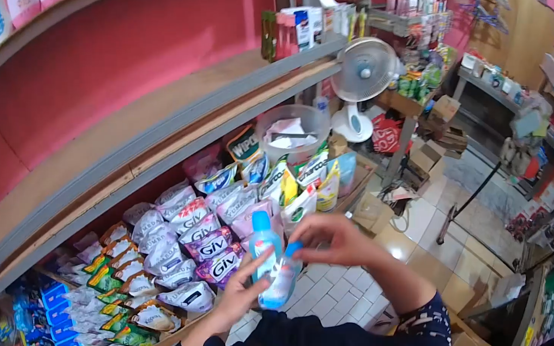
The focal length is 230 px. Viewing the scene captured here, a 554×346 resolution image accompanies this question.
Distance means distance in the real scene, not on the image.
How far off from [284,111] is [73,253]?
92.8cm

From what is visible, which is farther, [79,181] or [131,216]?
[131,216]

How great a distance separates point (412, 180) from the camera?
1.661 m

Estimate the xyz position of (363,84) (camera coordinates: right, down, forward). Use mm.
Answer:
(457, -450, 1080)

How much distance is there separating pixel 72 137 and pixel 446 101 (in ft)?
8.446

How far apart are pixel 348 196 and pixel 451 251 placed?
1.286 meters

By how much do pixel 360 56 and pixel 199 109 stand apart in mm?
860

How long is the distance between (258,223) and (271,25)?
54.7 cm

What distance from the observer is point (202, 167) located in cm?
76.2

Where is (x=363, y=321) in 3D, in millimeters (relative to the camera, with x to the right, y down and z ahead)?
(539, 923, 1133)

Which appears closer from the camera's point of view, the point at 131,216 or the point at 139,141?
the point at 139,141

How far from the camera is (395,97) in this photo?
45.73 inches

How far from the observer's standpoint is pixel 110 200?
377 millimetres

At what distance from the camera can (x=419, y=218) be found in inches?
59.21

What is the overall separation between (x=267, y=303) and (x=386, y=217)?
1.435m

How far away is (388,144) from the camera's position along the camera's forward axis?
137.0cm

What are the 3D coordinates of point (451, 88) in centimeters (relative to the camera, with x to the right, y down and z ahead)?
(183.2, -81.3, 178.0)

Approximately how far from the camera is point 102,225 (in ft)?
1.848

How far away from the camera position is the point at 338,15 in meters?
0.827

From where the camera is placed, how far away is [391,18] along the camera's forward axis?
0.901m
